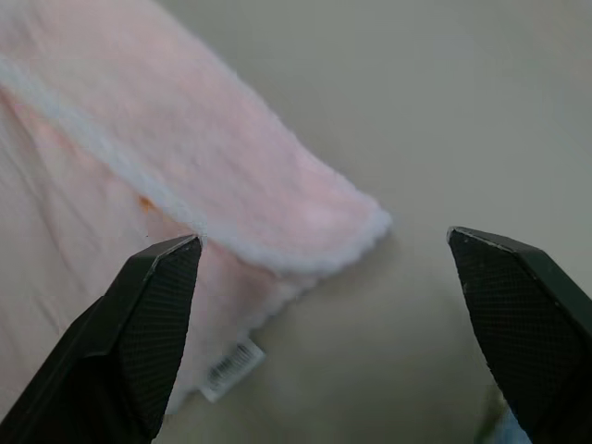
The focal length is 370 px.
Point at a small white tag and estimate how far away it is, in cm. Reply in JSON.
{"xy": [229, 368], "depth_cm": 12.2}
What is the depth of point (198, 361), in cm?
11.9
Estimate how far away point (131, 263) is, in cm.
7.4
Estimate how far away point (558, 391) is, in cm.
6.1
